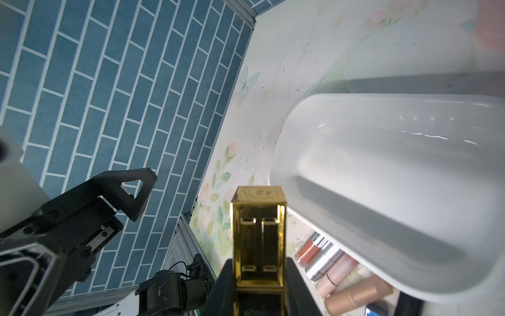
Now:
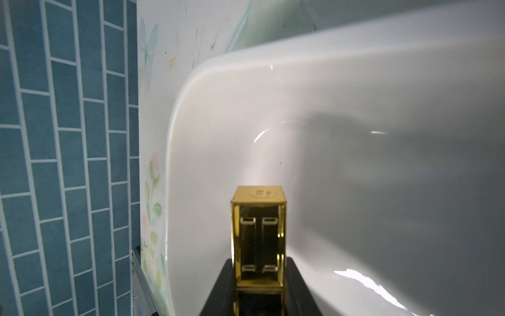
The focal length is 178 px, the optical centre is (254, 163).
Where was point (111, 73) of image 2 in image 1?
[213, 91]
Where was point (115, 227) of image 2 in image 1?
[178, 191]
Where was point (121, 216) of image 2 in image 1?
[184, 184]
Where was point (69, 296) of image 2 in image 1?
[135, 229]
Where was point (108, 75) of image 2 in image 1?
[211, 91]
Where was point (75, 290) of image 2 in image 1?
[140, 227]
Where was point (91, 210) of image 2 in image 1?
[171, 172]
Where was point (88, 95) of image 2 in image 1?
[197, 100]
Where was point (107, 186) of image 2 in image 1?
[185, 160]
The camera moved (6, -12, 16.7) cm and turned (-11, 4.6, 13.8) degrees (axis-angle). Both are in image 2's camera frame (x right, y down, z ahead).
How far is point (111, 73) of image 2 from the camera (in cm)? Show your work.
In image 1: (213, 91)
Lens distortion: small, but non-square pixels can throw off triangulation
Depth: about 40.6 cm
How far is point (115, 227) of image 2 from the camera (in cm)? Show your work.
In image 1: (178, 191)
Lens distortion: small
Without the rotation = (178, 191) rotated by (11, -4.6, -13.8) degrees = (167, 177)
Shift in x = 167 - 115 = 52 px
Pixels from centre = 167 - 254 = -87 px
Depth = (focal length * move right - pixels from centre * move ahead) / shift = (178 * 6 - (-87) * 16.7) / 52 = (1068 - (-1452.9)) / 52 = 2520.9 / 52 = 48.5 cm
